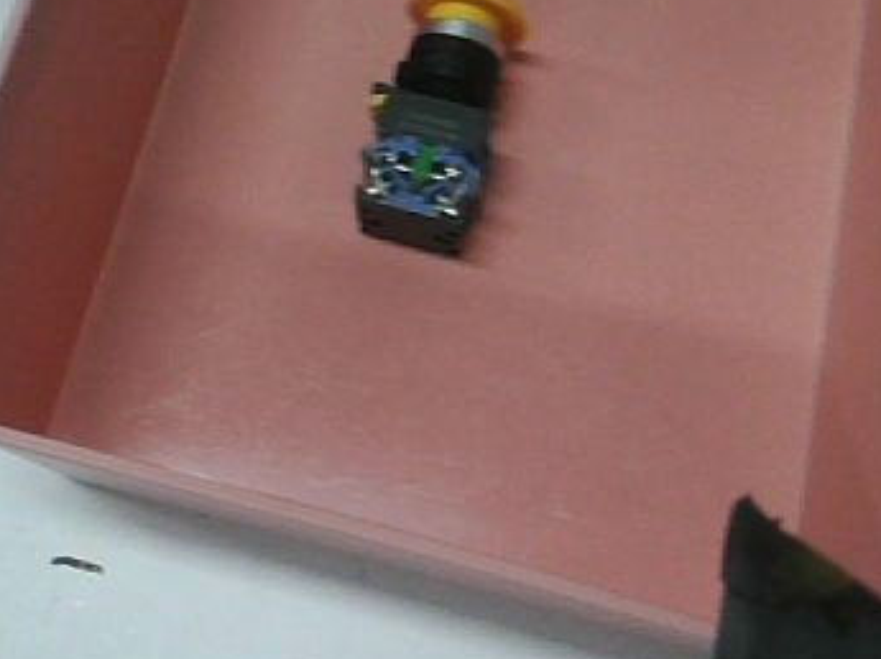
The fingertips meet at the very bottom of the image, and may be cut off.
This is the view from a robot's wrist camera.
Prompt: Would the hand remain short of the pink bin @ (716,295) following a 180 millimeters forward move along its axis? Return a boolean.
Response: True

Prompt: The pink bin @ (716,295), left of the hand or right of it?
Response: Right

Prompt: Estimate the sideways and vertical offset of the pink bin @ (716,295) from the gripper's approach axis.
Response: Right by 117 millimeters, down by 62 millimeters

